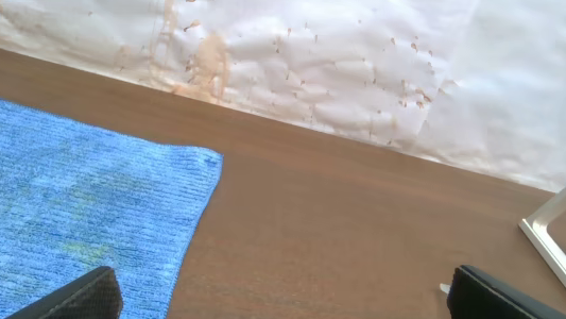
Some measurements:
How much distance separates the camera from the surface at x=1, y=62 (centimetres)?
51.7
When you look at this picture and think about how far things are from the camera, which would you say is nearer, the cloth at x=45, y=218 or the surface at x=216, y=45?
cloth at x=45, y=218
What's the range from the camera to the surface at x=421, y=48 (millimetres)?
558
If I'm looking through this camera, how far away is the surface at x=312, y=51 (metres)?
0.562
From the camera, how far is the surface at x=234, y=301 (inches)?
11.0
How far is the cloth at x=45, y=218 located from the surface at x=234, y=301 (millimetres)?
180
